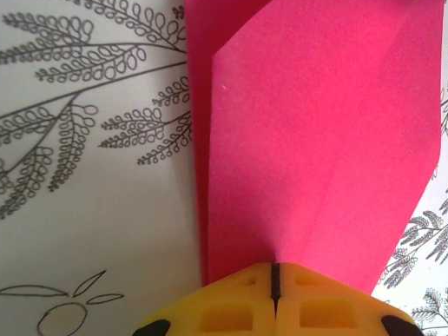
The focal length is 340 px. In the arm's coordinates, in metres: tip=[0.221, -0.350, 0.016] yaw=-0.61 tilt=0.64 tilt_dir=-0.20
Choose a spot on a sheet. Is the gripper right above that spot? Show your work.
Sheet: at (318, 121)
Where the gripper would land: (269, 275)
Error right in the picture ≈ 0.015 m
Error up in the picture ≈ 0.043 m
Picture right, in the arm's axes = (cos(yaw), sin(yaw)) = (cos(-0.61), sin(-0.61)) = (0.820, -0.573)
Picture up, in the arm's axes = (-sin(yaw), cos(yaw)) = (0.573, 0.820)
Move = error right × picture right + error up × picture up = 0.015 × (0.820, -0.573) + 0.043 × (0.573, 0.820) = (0.037, 0.027) m
New position = tip + move = (0.221, -0.350) + (0.037, 0.027) = (0.258, -0.323) m
Distance to move = √(0.037² + 0.027²) = 0.046 m
Lined up (within 0.02 m)? 0.046 ≥ 0.02, so no
